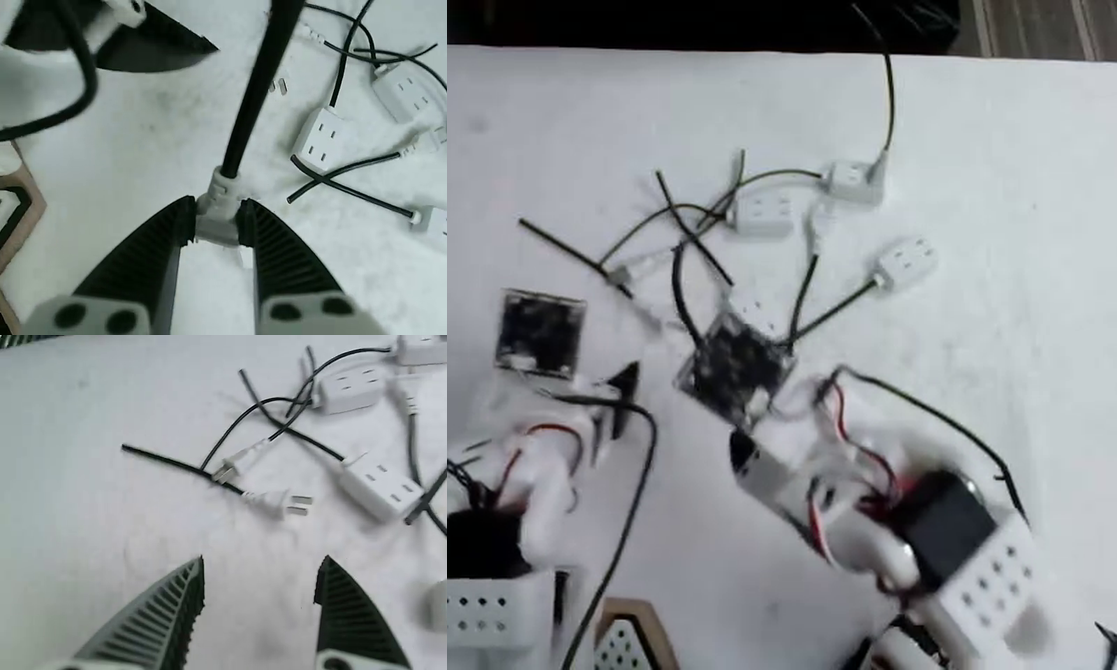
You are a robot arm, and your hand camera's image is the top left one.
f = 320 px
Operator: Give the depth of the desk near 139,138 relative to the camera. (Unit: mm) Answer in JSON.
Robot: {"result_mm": 257}
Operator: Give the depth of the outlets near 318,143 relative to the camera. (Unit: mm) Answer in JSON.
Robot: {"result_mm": 260}
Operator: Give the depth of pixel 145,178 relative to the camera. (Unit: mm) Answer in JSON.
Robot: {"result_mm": 251}
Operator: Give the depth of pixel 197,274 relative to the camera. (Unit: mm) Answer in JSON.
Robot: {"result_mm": 240}
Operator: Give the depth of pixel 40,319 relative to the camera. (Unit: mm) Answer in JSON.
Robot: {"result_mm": 71}
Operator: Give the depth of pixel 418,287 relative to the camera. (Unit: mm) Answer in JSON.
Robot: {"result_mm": 265}
